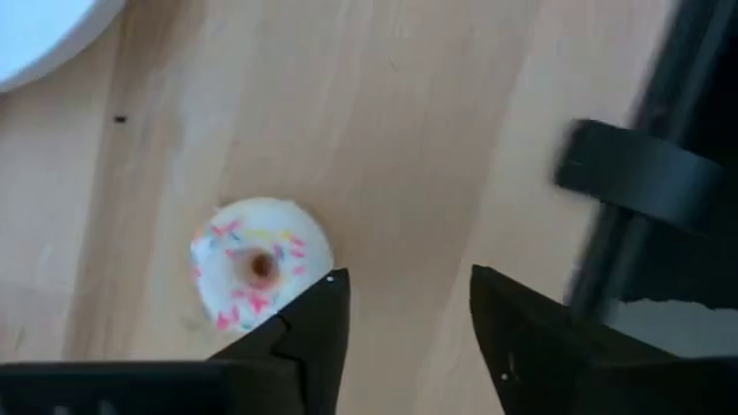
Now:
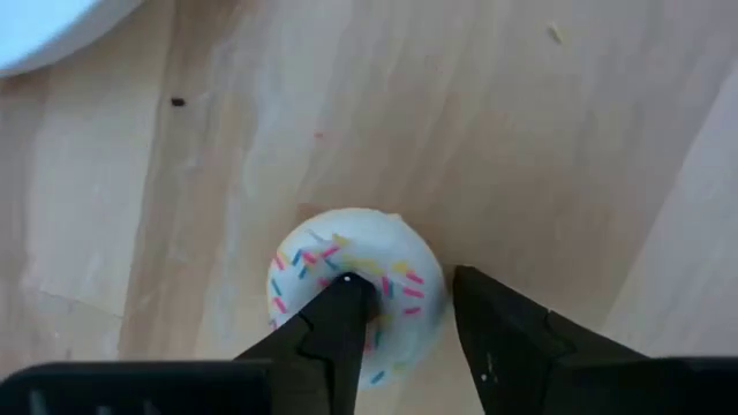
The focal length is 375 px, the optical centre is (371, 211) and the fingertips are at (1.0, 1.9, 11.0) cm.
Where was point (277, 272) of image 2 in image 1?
[197, 249]
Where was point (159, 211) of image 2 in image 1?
[104, 208]
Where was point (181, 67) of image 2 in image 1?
[123, 91]
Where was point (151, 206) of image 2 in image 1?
[97, 204]
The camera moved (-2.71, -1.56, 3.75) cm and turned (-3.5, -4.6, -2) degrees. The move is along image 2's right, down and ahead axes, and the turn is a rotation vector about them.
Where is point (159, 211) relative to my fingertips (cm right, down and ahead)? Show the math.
In image 1: (104, 208)
Lens distortion: small
Without the rotation = (104, 208) rotated by (3.5, 4.6, 2) degrees = (147, 177)
Disparity in y = 177 - 211 = -34 px
Pixels from centre = 177 - 211 = -34 px
Depth = (focal length * move down - pixels from centre * move ahead) / disparity = (375 * (-1.56) - (-34) * 3.75) / (-34) = (-585 - (-127.5)) / (-34) = -457.5 / (-34) = 13.5 cm
Right of the camera = (x - centre x) * depth / focal length = (159 - 371) * 13.5 / 375 = -7.6 cm
Down from the camera = (y - centre y) * depth / focal length = (211 - 211) * 13.5 / 375 = 0.0 cm
From the fingertips = (right, down, depth) - fingertips = (-7.6, 0.0, 13.5) - (1.0, 1.9, 11.0) = (-8.6, -1.9, 2.5) cm
Between the fingers? no
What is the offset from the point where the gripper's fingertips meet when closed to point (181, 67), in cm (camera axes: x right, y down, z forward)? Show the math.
In image 1: (123, 91)
Lens distortion: small, but the parallax is too slight for a reliable depth
Depth ~ 11.2 cm
Right of the camera = (x - centre x) * depth / focal length = (181 - 371) * 11.2 / 375 = -5.7 cm
Down from the camera = (y - centre y) * depth / focal length = (67 - 211) * 11.2 / 375 = -4.3 cm
From the fingertips = (right, down, depth) - fingertips = (-5.7, -4.3, 11.2) - (1.0, 1.9, 11.0) = (-6.7, -6.2, 0.2) cm
Between the fingers? no
